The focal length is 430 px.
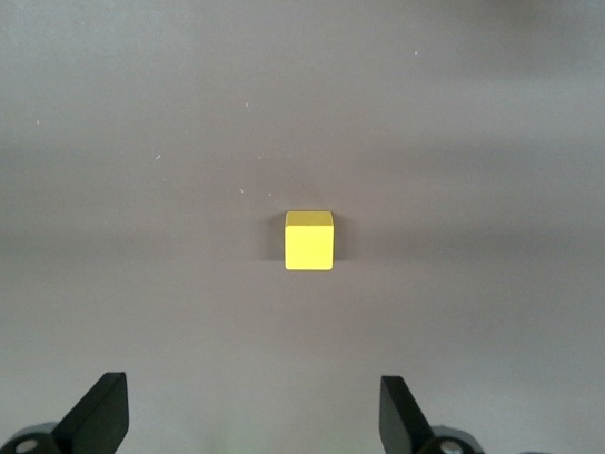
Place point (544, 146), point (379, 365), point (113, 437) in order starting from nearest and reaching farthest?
point (113, 437) → point (544, 146) → point (379, 365)

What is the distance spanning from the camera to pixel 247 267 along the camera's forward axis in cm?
50.4

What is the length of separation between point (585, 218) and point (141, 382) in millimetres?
576

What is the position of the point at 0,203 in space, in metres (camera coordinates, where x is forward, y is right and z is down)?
(0.473, -0.344, -0.027)

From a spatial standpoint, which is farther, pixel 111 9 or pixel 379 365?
pixel 379 365

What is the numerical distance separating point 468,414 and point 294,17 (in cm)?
53.8

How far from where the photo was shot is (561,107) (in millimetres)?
443

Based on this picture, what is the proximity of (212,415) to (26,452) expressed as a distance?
527mm

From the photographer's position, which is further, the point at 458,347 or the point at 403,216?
the point at 458,347

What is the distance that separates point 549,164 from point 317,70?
26.5cm

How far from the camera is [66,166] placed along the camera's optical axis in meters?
0.46

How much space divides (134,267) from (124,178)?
10.8 centimetres

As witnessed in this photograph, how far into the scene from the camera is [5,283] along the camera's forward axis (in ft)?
1.67

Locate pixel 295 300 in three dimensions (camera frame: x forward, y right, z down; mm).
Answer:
(519, -9, 89)

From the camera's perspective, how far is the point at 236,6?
0.41 m

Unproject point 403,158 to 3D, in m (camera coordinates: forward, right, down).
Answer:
(0.460, 0.106, -0.072)

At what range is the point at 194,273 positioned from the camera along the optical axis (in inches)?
19.91

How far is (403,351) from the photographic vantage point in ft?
1.79

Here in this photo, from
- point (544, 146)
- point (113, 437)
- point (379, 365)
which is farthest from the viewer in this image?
point (379, 365)

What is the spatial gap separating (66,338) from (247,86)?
0.39 metres

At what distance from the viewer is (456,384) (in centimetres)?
56.5

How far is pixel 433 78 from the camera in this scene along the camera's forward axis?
432 millimetres

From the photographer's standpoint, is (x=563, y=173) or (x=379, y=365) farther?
(x=379, y=365)
